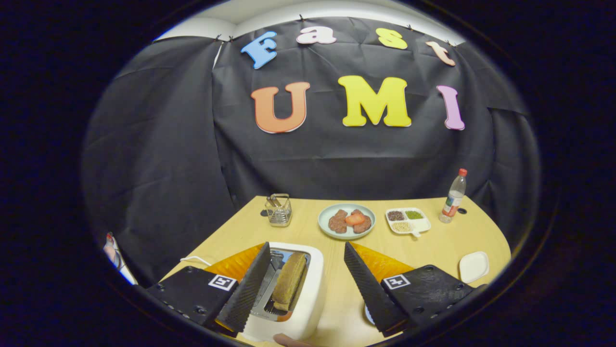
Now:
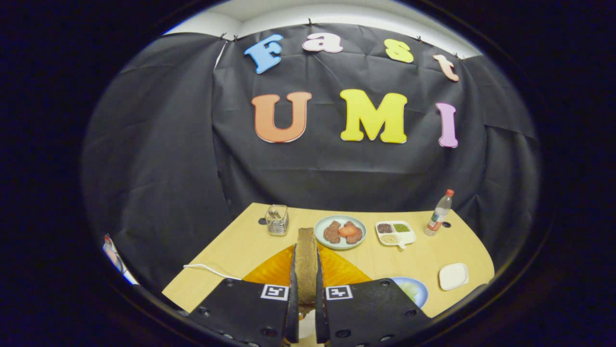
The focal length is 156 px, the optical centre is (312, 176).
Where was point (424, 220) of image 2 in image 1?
[438, 206]
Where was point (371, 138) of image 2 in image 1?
[374, 122]
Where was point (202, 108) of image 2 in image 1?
[203, 104]
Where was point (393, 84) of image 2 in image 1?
[391, 69]
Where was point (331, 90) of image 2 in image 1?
[329, 79]
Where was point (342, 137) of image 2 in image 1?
[344, 123]
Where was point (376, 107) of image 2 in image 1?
[376, 91]
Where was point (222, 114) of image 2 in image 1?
[223, 109]
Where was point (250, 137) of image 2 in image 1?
[251, 129]
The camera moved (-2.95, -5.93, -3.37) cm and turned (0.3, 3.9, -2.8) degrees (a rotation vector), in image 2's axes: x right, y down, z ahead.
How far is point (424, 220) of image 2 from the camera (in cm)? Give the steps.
Match in image 1: (438, 206)
Lens distortion: too large to triangulate
Depth ≈ 58.5 cm
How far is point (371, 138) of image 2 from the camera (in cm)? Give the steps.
Match in image 1: (374, 122)
Lens distortion: too large to triangulate
Depth ≈ 72.9 cm
